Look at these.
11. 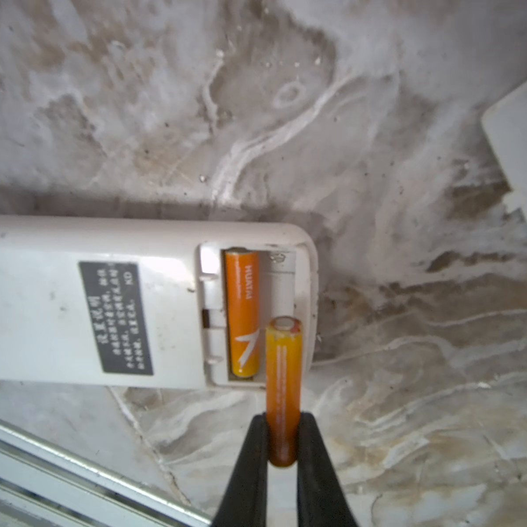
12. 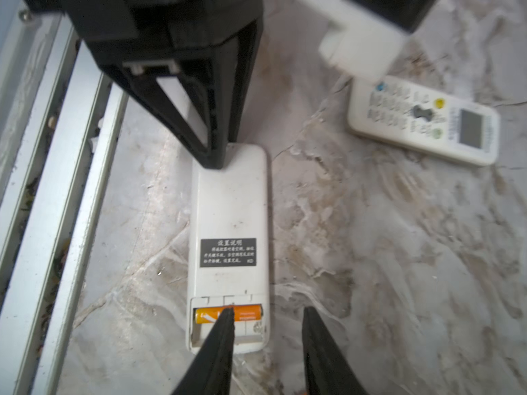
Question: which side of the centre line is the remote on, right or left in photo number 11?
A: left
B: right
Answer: A

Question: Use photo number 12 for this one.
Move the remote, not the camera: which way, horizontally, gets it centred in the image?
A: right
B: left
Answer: B

